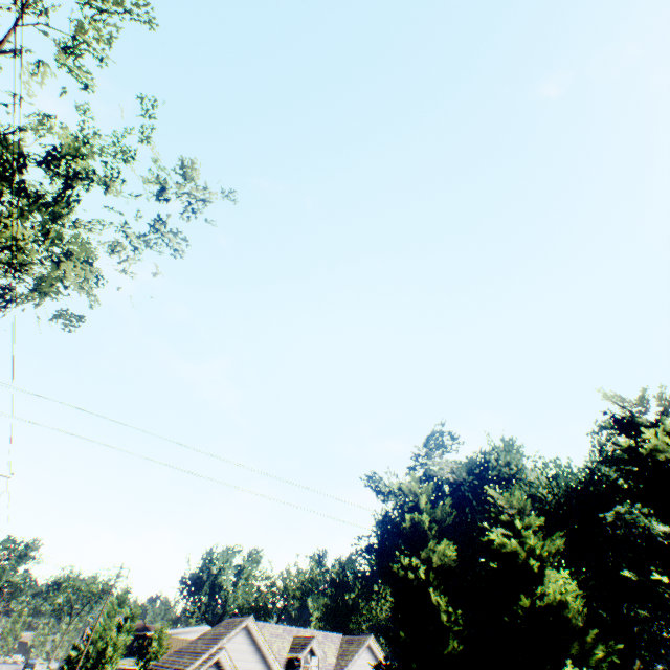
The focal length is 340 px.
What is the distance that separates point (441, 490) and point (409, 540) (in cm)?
547

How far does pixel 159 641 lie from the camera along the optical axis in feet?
158

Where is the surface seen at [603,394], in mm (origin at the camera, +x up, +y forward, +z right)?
(-1748, 9898, 7934)

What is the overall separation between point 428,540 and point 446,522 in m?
1.10

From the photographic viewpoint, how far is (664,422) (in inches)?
330

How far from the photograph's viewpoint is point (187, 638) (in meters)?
63.2

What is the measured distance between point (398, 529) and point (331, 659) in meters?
36.5

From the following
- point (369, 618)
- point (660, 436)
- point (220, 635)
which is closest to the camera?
point (660, 436)

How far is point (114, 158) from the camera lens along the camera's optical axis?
1210cm

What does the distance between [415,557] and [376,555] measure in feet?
18.9

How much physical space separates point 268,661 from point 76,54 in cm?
4533

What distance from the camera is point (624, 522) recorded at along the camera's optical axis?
37.0 ft

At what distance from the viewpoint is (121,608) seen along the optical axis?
68.9m

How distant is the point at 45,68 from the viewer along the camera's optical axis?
1249 centimetres

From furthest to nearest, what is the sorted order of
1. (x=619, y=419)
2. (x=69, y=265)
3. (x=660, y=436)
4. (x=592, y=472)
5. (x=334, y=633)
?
(x=334, y=633) > (x=592, y=472) > (x=69, y=265) > (x=619, y=419) > (x=660, y=436)

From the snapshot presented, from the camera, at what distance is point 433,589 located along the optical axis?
11.4 meters

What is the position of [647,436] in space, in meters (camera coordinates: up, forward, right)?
(-2.33, 7.72, 7.20)

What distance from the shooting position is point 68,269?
11.1 m

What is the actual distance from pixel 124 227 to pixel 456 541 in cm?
1895

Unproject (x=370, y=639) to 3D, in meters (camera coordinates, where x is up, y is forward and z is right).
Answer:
(-34.10, 37.56, 3.93)

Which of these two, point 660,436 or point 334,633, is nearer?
point 660,436

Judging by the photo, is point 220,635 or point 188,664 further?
point 220,635

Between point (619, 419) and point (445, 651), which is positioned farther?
point (445, 651)
